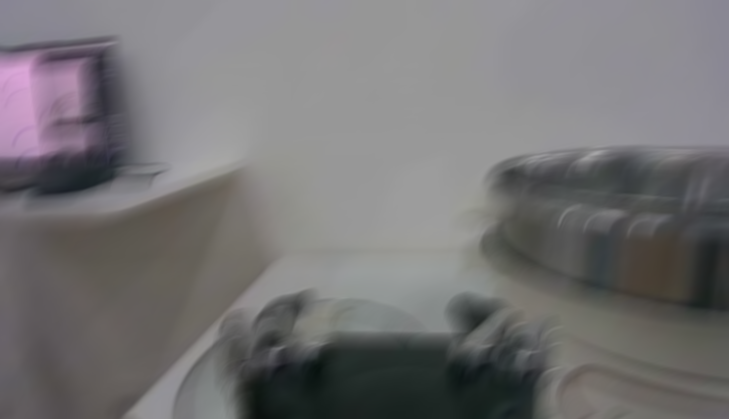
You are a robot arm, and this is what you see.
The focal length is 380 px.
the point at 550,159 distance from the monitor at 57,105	36.2 inches
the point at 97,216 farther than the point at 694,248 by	8.4 inches
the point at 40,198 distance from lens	19.9 inches
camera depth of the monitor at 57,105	29.7 inches
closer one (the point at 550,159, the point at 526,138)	the point at 550,159
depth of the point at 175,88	29.9 inches
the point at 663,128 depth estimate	24.7 inches
